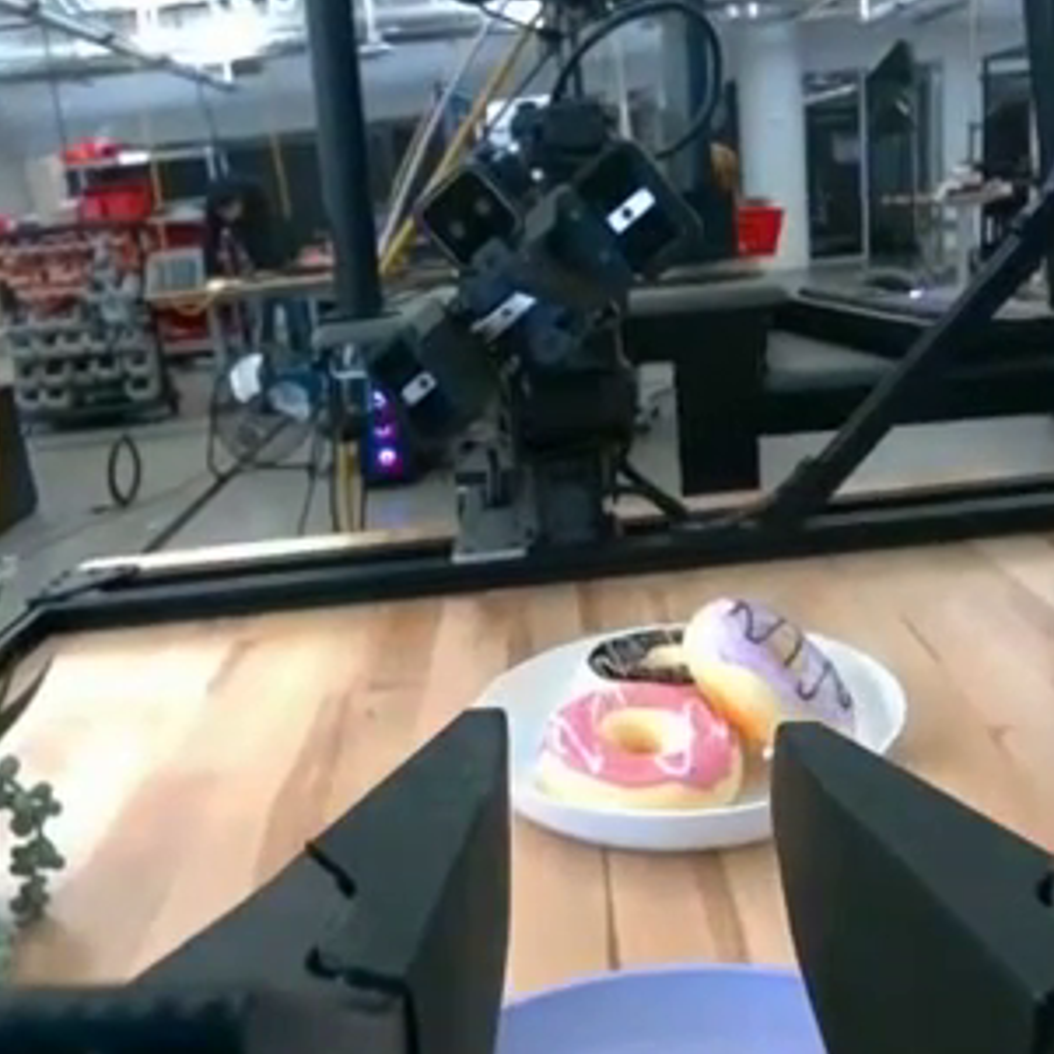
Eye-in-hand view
Distance from camera: which is greater, the lavender plate at (618, 1045) or the white plate at (639, 831)? The white plate.
Is the pink-frosted donut at (639, 747)'s width bigger than 30 millimeters? True or false? True.
Not the pixel distance, the real one: how far is the white plate at (639, 831) from the lavender plate at (618, 1045)? Answer in millimeters. Approximately 100 millimeters.
For this image, determine the depth of the pink-frosted donut at (639, 747). Answer in millimeters. Approximately 419 millimeters.
